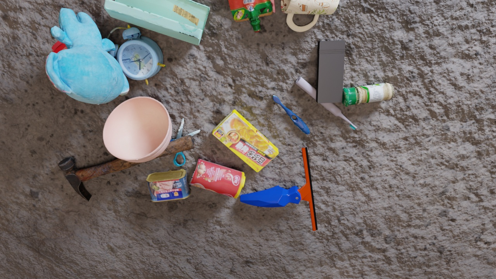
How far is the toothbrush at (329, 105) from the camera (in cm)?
81.5
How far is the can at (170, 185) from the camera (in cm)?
87.6
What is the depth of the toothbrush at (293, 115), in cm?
82.7
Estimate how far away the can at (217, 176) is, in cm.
86.3
